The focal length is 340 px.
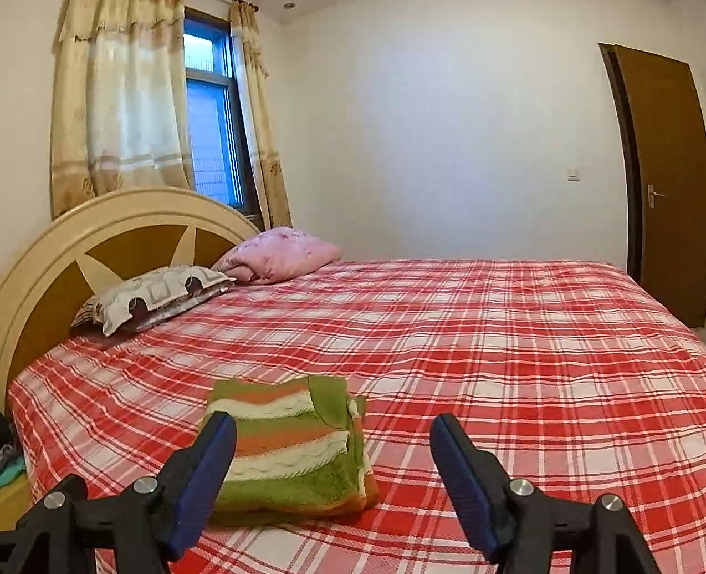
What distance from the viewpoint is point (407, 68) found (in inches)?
86.54

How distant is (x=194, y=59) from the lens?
174.4 cm

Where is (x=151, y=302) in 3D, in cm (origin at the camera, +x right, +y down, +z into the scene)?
(-69.5, 3.8, 103.0)

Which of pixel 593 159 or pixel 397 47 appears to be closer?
pixel 593 159

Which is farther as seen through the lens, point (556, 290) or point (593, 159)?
point (593, 159)

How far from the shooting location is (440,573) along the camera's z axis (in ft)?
0.69

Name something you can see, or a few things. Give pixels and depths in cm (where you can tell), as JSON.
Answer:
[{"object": "folded knit garment", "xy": [292, 452], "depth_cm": 34.2}, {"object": "wooden door", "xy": [669, 188]}, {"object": "red plaid bedspread", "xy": [522, 343], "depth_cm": 62.2}, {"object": "curtained window", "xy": [212, 110]}]

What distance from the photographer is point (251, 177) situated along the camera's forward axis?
6.854ft

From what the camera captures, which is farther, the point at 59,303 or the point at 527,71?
the point at 527,71

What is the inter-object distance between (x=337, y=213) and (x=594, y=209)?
1.94m

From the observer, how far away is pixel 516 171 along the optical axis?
2.10 meters

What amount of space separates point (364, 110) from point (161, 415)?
8.170 feet

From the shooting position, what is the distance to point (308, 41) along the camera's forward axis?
239.5 centimetres

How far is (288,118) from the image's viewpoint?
2.46 m

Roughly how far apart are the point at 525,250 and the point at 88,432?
2491mm

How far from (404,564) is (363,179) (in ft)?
8.15

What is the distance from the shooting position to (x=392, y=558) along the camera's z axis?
0.767 feet

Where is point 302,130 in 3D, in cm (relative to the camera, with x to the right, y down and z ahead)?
(-38.4, -128.3, 254.4)
